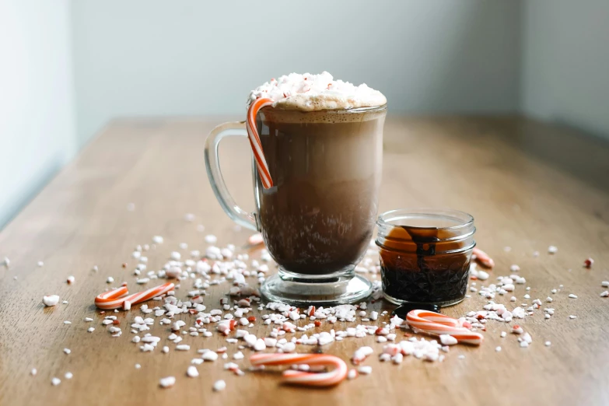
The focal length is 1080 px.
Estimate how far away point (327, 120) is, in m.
0.737
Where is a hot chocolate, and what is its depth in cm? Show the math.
Location: (310, 183)
Opposite edges: (303, 74), (317, 305)
Span in the image = sqrt((317 - 303)^2 + (305 - 74)^2) = 231 px
Actual span: about 16.3 cm
Distance = focal length * actual span / span in the image = 1080 * 16.3 / 231 = 76.2 cm
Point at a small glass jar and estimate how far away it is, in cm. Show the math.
Location: (425, 255)
Opposite edges: (422, 302), (428, 208)
Span in the image = sqrt((428 - 422)^2 + (302 - 208)^2) = 94 px
Actual span: about 6.6 cm
Distance = focal length * actual span / span in the image = 1080 * 6.6 / 94 = 75.8 cm
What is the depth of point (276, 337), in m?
0.704
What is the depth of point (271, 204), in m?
0.771
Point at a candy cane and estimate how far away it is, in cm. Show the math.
Location: (304, 375)
Opposite edges: (250, 359), (346, 374)
Span in the image = sqrt((346 - 250)^2 + (374 - 359)^2) = 97 px
Actual span: about 5.8 cm
Distance = focal length * actual span / span in the image = 1080 * 5.8 / 97 = 64.6 cm
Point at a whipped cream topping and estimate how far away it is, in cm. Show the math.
Location: (316, 93)
Opposite edges: (252, 90), (384, 96)
Span in the image = sqrt((384 - 252)^2 + (96 - 90)^2) = 132 px
Actual span: about 9.2 cm
Distance = focal length * actual span / span in the image = 1080 * 9.2 / 132 = 75.3 cm
